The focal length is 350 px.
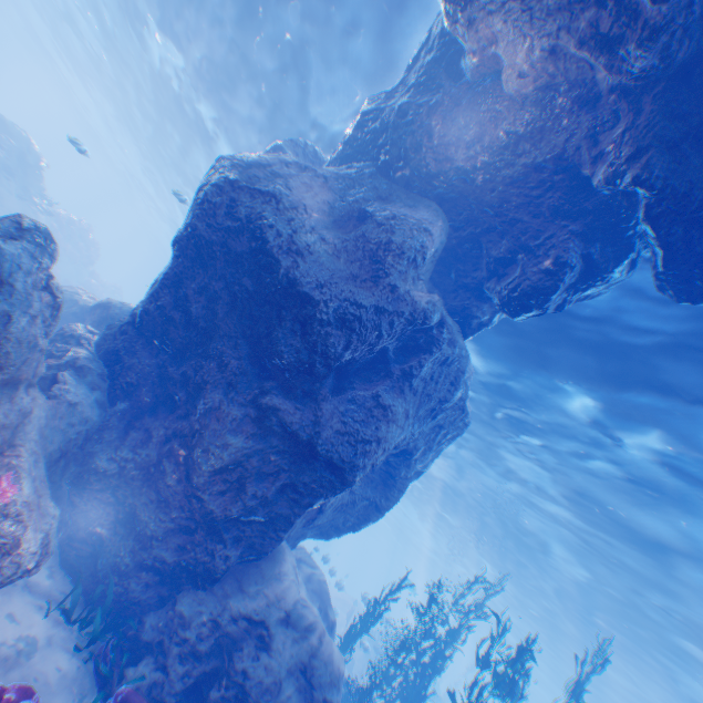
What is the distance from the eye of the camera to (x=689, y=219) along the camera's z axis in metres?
5.34

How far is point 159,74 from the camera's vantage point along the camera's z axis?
21470 millimetres

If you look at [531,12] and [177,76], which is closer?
[531,12]

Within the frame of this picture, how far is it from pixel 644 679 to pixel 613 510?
15.2m

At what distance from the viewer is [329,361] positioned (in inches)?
274

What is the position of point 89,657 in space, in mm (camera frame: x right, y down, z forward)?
(-4314, 5028, 5843)

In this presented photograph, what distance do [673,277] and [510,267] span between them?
106 inches

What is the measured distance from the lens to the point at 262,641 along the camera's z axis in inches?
252

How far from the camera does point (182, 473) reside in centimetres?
653

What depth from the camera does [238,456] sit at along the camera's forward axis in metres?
6.43

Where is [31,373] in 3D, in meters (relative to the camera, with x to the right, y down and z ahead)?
(-4.80, 0.33, 5.33)

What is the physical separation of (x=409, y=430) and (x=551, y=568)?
738 inches

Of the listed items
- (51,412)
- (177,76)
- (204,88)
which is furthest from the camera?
(177,76)

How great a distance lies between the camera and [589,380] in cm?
1080

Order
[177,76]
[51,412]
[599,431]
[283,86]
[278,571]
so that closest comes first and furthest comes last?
[51,412] → [278,571] → [599,431] → [283,86] → [177,76]

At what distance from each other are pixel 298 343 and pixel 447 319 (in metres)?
3.67

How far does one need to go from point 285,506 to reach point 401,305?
183 inches

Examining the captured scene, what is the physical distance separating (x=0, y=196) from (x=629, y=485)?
31122 mm

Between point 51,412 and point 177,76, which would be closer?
point 51,412

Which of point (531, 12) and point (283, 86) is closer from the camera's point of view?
point (531, 12)

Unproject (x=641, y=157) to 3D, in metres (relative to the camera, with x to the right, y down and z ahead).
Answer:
(4.20, -2.80, 5.12)

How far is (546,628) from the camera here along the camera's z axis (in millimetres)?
27467

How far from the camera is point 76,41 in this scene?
3037 centimetres
